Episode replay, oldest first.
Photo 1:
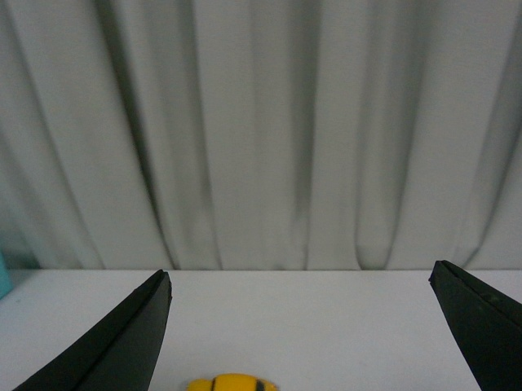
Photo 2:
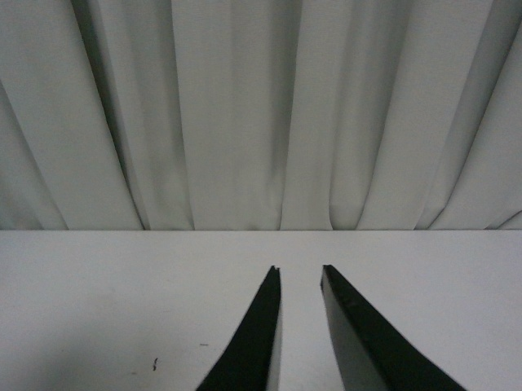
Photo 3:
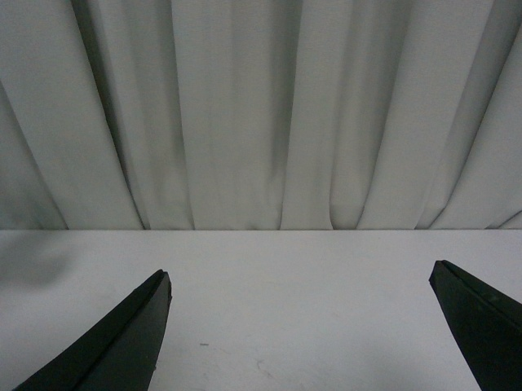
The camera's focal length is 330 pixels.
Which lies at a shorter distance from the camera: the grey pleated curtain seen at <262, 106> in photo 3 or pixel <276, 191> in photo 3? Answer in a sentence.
Comparing the grey pleated curtain seen at <262, 106> in photo 3 and pixel <276, 191> in photo 3, the smaller distance from the camera belongs to the grey pleated curtain seen at <262, 106> in photo 3.
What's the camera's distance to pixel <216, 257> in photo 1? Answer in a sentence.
The camera sees pixel <216, 257> in photo 1 at a depth of 55.6 cm.
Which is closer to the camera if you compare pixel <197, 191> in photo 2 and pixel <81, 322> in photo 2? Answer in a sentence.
Of pixel <197, 191> in photo 2 and pixel <81, 322> in photo 2, the shallower in depth is pixel <81, 322> in photo 2.
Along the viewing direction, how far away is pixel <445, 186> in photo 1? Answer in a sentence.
Pixel <445, 186> in photo 1 sits 44.4 cm from the camera.
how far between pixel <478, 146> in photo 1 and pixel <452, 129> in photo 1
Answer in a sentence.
The distance separating pixel <478, 146> in photo 1 and pixel <452, 129> in photo 1 is roughly 4.5 cm.
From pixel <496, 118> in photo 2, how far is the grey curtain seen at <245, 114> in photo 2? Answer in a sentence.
In the real scene, pixel <496, 118> in photo 2 and the grey curtain seen at <245, 114> in photo 2 are separated by 32.2 cm, point to point.
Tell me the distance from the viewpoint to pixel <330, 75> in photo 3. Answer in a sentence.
Looking through the camera, pixel <330, 75> in photo 3 is about 38.6 cm away.
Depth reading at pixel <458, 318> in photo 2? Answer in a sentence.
The depth at pixel <458, 318> in photo 2 is 40.7 cm.
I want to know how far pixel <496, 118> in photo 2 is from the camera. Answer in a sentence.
In camera coordinates, pixel <496, 118> in photo 2 has a depth of 41.4 cm.
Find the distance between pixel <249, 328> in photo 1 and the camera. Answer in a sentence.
The estimated depth of pixel <249, 328> in photo 1 from the camera is 43.5 cm.
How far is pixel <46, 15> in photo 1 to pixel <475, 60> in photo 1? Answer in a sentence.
The 3D distance between pixel <46, 15> in photo 1 and pixel <475, 60> in photo 1 comes to 47.9 cm.
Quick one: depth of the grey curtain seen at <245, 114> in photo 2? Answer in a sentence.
The camera is separated from the grey curtain seen at <245, 114> in photo 2 by 42.3 cm.
